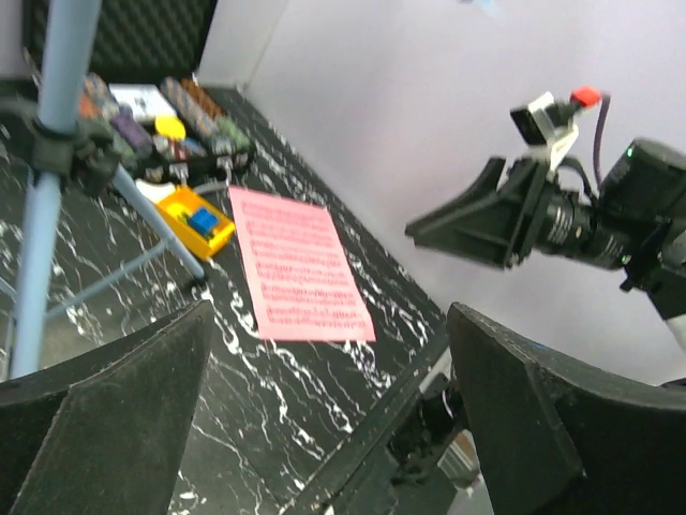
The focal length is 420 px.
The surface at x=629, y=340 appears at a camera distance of 27.4 in.
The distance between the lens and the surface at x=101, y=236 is 20.7 in.
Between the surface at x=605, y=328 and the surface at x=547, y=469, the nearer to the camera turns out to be the surface at x=547, y=469.
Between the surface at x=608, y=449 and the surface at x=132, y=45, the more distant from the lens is the surface at x=132, y=45.
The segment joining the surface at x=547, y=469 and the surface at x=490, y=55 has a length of 29.7 in.
